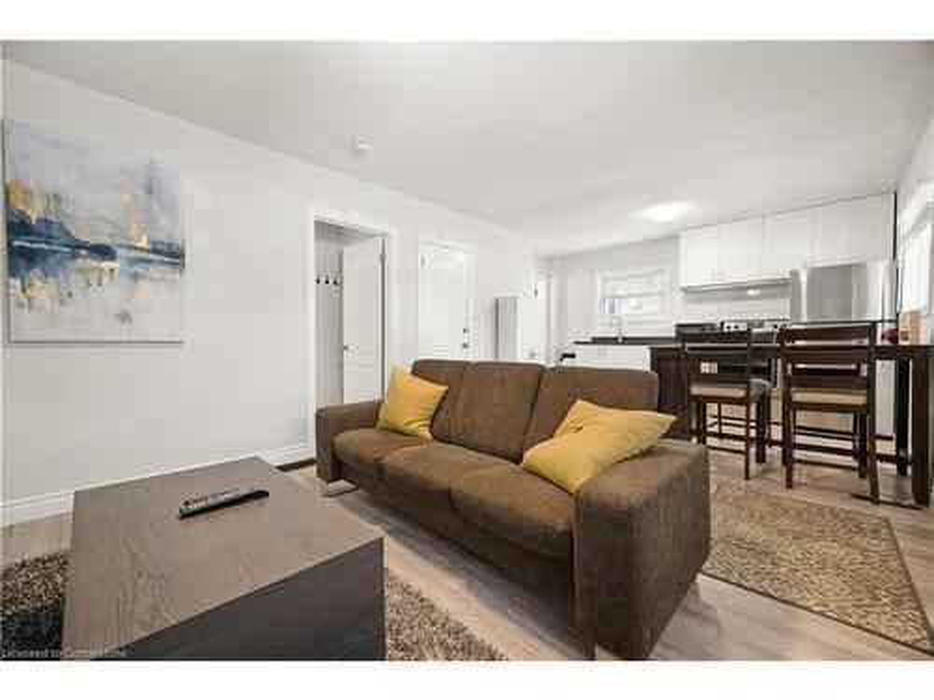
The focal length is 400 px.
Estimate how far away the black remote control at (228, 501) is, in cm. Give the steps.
Opposite edges: (179, 511), (265, 488)
Actual span parallel to the image plane ≈ 29.4 cm
Span in pixels = √((265 - 179)² + (511 - 488)²) = 89 px
Distance = focal length × actual span / span in pixels = 400 × 29.4 / 89 = 132.1 cm
